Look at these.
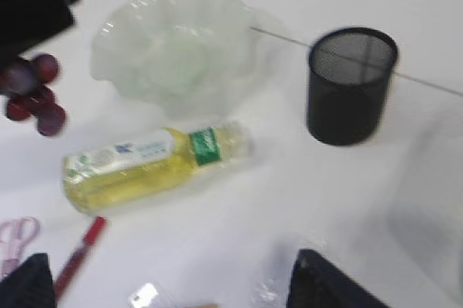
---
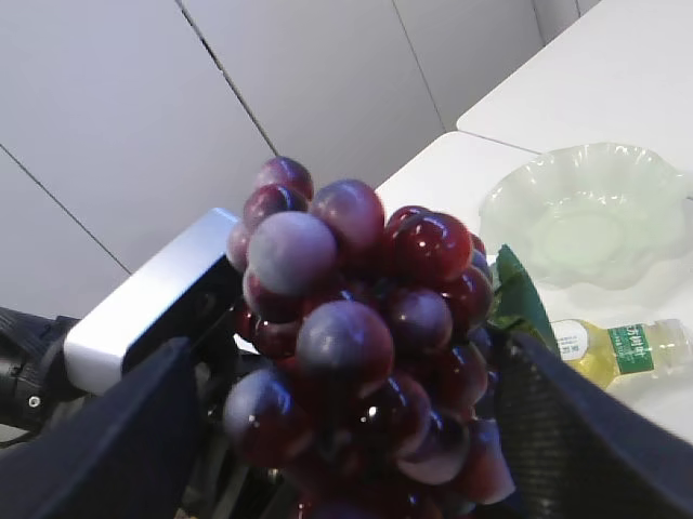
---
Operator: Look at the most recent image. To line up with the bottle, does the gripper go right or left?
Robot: right
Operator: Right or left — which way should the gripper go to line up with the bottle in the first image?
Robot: left
